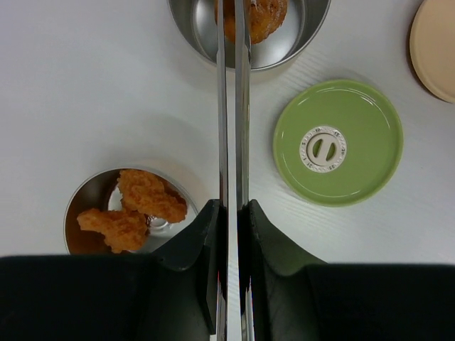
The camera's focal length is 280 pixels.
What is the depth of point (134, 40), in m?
0.256
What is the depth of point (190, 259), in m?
0.073
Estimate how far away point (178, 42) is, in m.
0.254
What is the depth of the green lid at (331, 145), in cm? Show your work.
Actual size ≈ 11.4 cm
Endpoints: (279, 172), (396, 113)
Size in pixels = √((396 - 279)² + (172 - 113)²) = 131 px
Distance from the camera = focal length · actual size / size in pixels = 280 · 11.4 / 131 = 24.4 cm
